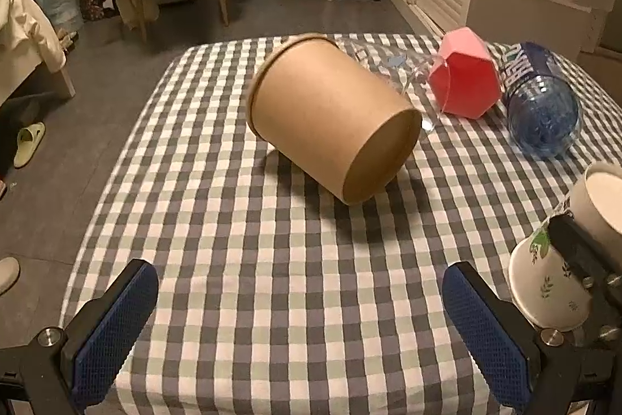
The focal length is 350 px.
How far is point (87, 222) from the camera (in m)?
0.846
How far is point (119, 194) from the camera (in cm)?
23.9
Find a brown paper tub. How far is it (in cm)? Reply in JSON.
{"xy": [335, 117], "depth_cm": 19.0}
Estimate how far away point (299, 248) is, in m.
0.205
